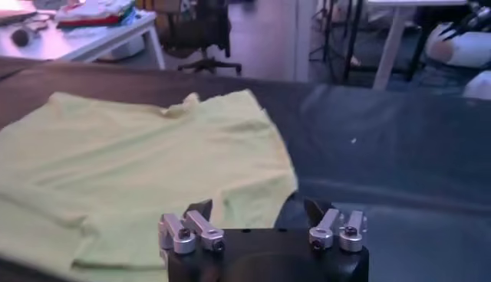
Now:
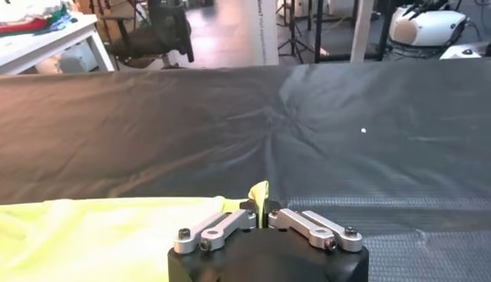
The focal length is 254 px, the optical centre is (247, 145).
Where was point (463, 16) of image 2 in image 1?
out of view
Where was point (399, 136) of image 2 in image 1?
[376, 148]
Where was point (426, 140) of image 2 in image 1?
[394, 154]
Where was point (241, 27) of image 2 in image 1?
[278, 27]
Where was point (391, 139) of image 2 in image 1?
[370, 150]
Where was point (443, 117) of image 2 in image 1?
[412, 140]
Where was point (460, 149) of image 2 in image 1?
[414, 163]
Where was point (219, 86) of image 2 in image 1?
[256, 95]
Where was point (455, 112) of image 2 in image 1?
[422, 137]
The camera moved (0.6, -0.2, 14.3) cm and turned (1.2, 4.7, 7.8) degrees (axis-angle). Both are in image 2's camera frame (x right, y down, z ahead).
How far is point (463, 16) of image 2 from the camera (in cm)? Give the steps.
Match in image 1: out of view, so can't triangulate
Depth by eye ≈ 206.4 cm
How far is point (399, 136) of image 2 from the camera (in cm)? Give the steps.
Match in image 1: (376, 148)
Lens distortion: small
With the camera's turn undone = (376, 148) rotated by (-1.2, -4.7, -7.8) degrees = (350, 138)
Shift in x = 350 - 399 = -49 px
Pixels from centre = 350 - 247 = 103 px
Depth = (focal length · move right - pixels from centre · move ahead) / shift = (254 · 0.6 - 103 · 14.3) / (-49) = (152.4 - 1472.9) / (-49) = -1320.5 / (-49) = 26.9 cm
